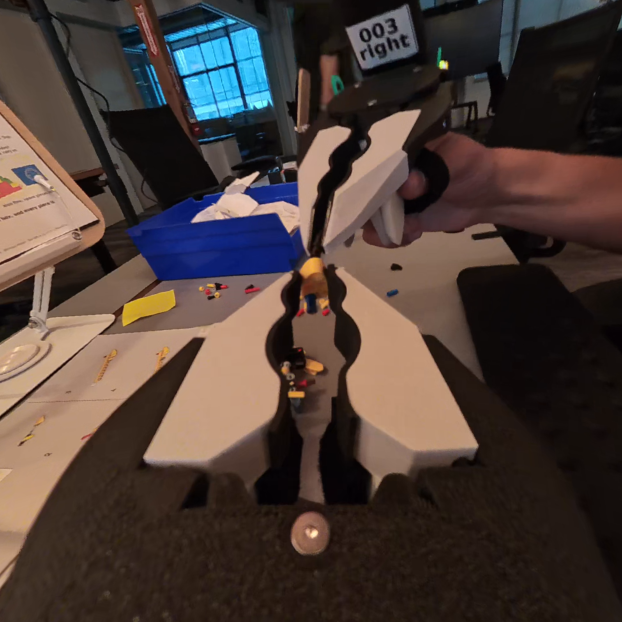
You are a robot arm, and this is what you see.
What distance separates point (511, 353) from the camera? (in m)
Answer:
Its depth is about 0.270 m.
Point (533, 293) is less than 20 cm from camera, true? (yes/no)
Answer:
no
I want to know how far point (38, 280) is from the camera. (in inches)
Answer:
About 18.0 in from the camera.
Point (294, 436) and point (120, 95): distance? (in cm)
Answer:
My estimate is 618.2 cm.
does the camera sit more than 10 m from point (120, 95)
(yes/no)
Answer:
no
